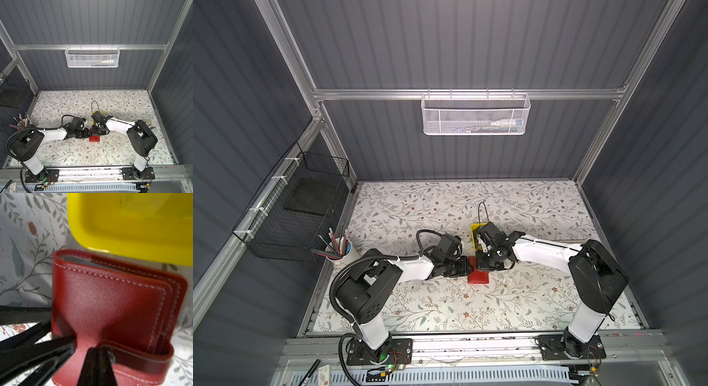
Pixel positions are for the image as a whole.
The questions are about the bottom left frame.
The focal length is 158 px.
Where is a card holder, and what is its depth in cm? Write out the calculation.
Location: (112, 304)
Edges: (51, 316), (173, 346)
Apparent size = √((173 − 51)² + (346 − 316)²) = 126 px
Actual size ≈ 7.5 cm
Distance from the camera = focal length × actual size / apparent size = 158 × 7.5 / 126 = 9.4 cm
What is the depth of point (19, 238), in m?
0.123
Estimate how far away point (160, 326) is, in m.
0.082
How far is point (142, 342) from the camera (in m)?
0.086
